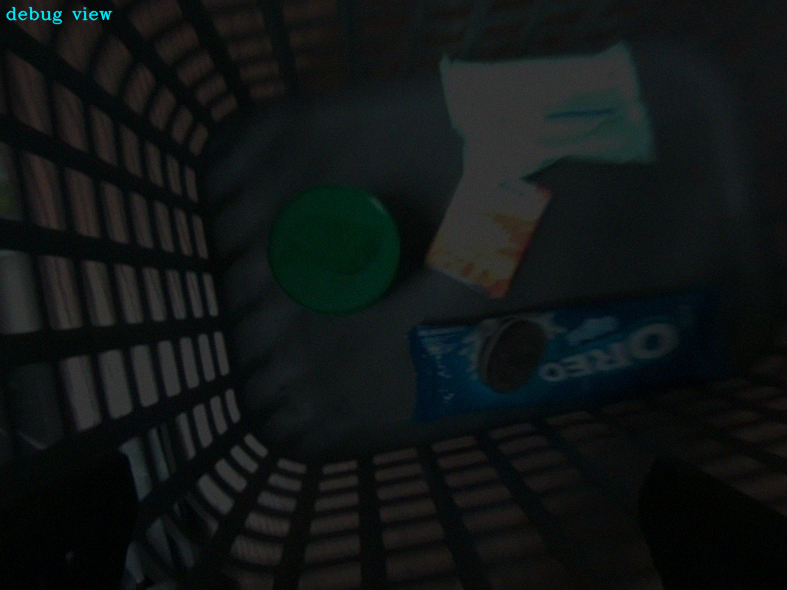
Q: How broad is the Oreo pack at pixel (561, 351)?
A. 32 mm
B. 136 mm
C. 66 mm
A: C.
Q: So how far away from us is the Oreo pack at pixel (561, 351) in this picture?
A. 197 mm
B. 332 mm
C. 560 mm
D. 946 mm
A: B.
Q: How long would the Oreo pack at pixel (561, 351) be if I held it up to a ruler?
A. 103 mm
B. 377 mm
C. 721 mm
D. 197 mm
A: D.
